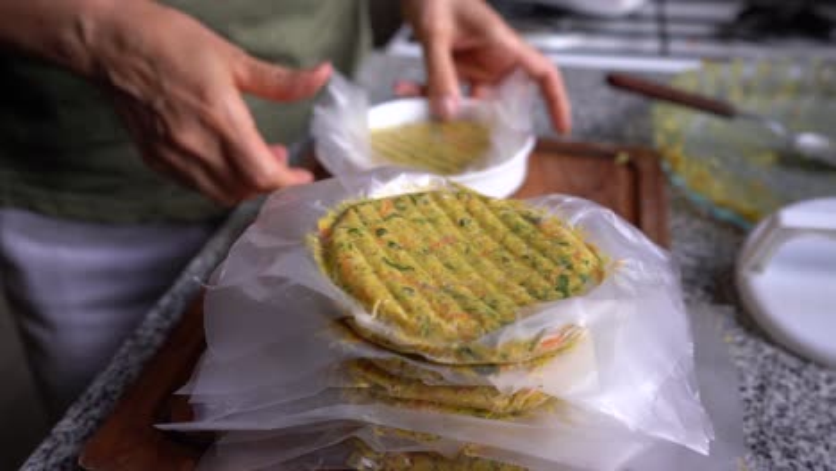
From where this photo was taken, how far away is the food on tray at (456, 272)?
Answer: 17.0 in
Please tell me the depth of the plastic patty liner at (311, 352) as seen from the camera.
Answer: 16.7 in
Give me the difference in range between the spot at pixel (124, 170) and the spot at pixel (729, 336), the first being farther.
Answer: 5.2 in
